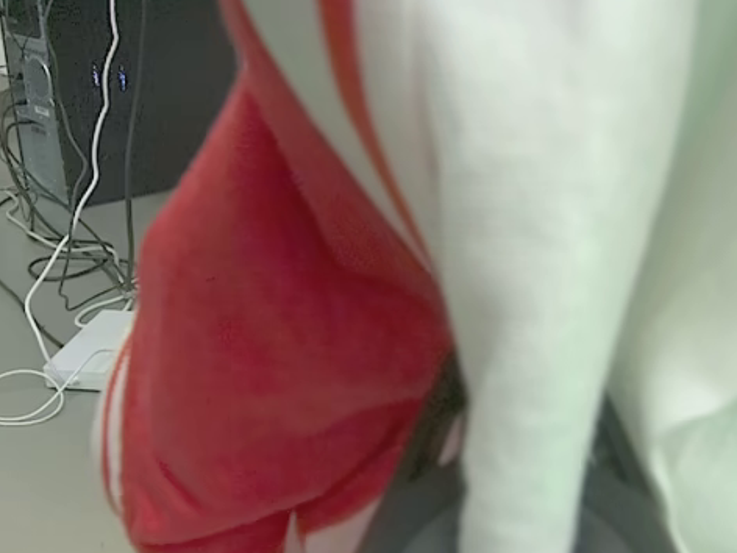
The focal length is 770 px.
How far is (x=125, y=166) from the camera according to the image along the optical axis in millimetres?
1864

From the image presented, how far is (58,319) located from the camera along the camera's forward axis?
1365mm

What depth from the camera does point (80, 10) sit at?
1.691 metres

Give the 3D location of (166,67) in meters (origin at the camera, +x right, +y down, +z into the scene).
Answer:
(-0.482, -0.504, 2.031)

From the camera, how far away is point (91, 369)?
3.900 ft

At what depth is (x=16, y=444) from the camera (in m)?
1.055

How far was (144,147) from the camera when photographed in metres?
2.037

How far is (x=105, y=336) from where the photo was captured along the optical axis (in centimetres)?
126.4

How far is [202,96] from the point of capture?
2.120 m

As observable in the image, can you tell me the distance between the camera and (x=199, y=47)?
2.083 m
